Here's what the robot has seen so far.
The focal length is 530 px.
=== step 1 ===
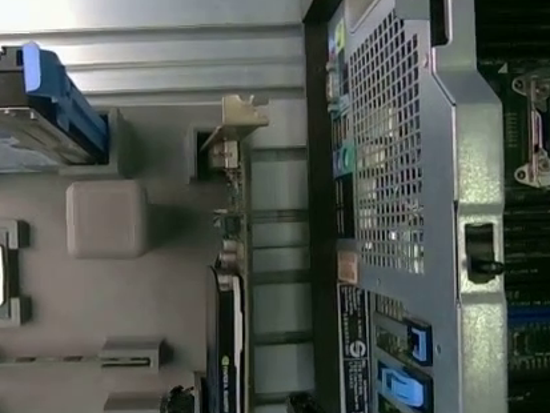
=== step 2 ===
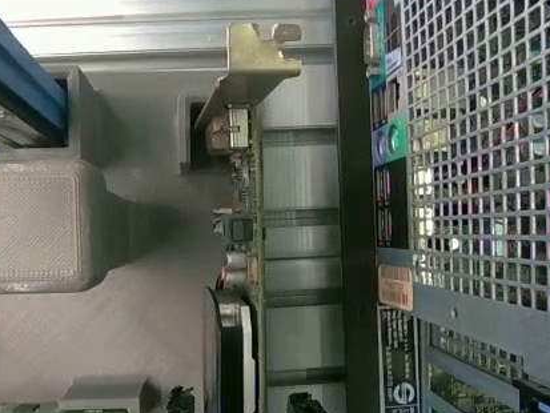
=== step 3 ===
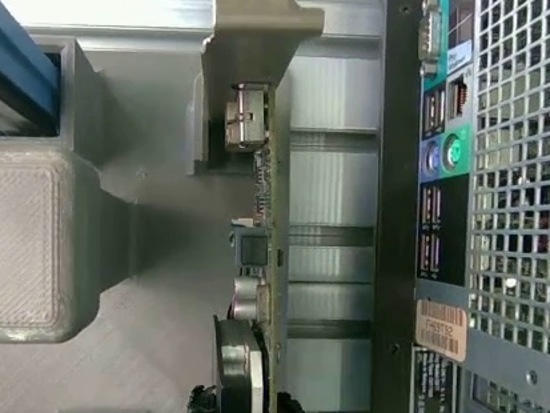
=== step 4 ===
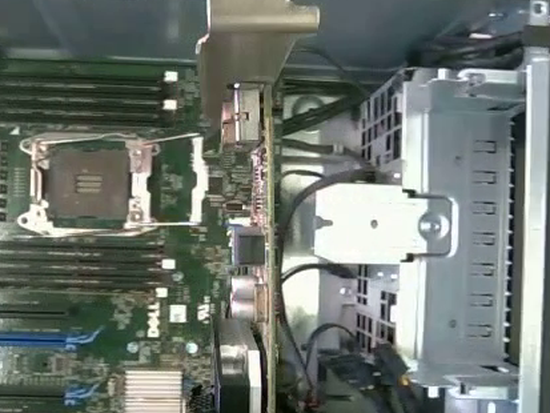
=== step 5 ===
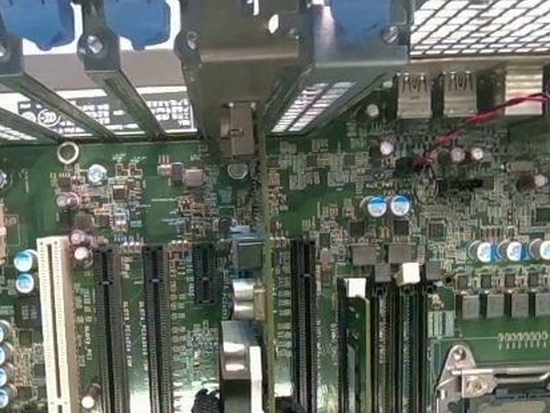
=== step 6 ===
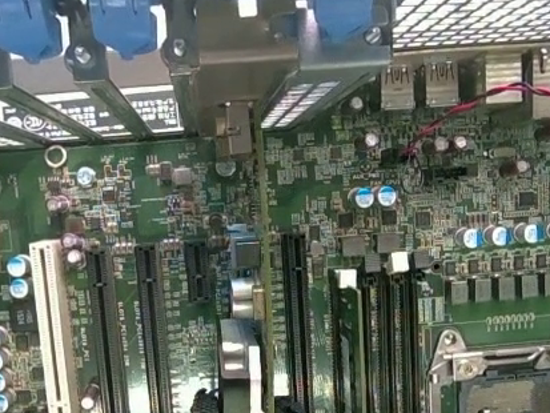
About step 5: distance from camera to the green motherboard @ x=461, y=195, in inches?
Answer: 9.1 inches.
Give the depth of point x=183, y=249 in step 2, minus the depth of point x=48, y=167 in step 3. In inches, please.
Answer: 7.0 inches.
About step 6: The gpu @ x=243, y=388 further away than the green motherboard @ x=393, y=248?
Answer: Nope.
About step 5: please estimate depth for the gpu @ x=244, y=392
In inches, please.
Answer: 5.1 inches.
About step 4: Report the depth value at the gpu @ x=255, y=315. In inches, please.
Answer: 5.8 inches.
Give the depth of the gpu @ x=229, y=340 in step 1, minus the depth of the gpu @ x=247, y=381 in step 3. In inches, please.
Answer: 4.9 inches.
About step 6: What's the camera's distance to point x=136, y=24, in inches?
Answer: 4.0 inches.
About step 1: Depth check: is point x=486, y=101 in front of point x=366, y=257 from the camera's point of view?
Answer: Yep.
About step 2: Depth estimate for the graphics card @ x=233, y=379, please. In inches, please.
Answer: 6.8 inches.
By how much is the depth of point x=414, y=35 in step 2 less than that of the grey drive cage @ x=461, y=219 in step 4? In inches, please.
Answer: 5.1 inches.
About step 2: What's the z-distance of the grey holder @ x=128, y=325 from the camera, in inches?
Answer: 9.6 inches.
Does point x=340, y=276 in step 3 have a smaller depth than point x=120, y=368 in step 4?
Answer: Yep.
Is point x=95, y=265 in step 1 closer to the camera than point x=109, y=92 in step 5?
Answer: Nope.
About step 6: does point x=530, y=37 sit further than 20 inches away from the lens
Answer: Nope.
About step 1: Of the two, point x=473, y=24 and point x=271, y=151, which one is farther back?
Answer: Point x=271, y=151.
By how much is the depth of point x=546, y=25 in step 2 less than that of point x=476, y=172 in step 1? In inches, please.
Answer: 2.0 inches.
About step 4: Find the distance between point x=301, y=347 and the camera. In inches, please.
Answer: 15.8 inches.
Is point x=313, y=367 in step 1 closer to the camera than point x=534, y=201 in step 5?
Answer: Nope.
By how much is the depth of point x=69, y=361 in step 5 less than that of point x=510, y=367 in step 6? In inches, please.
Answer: 1.4 inches.
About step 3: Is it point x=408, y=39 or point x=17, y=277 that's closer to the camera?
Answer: Point x=17, y=277.
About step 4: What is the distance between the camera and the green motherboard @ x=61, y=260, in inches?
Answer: 14.6 inches.
